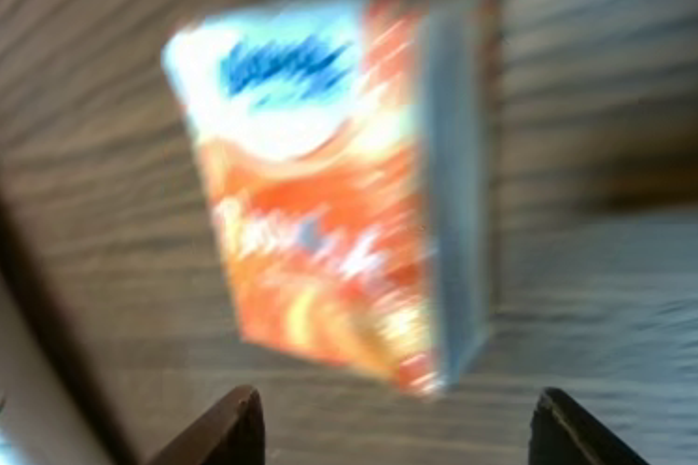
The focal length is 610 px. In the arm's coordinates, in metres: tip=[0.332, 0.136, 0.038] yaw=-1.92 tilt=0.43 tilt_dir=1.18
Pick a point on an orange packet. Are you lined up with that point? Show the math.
Orange packet: at (327, 81)
Where the gripper would land: (446, 336)
Gap right in the image ≈ -0.020 m
Gap up in the image ≈ 0.047 m
Image right, in the arm's axes = (cos(yaw), sin(yaw)) = (cos(-1.92), sin(-1.92)) = (-0.342, -0.940)
Image up, in the arm's axes = (-sin(yaw), cos(yaw)) = (0.940, -0.342)
Move = gap right * image right + gap up * image up = -0.020 * (-0.342, -0.940) + 0.047 * (0.940, -0.342) = (0.051, 0.003) m
New position = tip + move = (0.332, 0.136) + (0.051, 0.003) = (0.383, 0.139) m
Distance to move = sqrt(0.051^2 + 0.003^2) = 0.051 m
Lined up (within 0.02 m)? 0.051 >= 0.02, so no
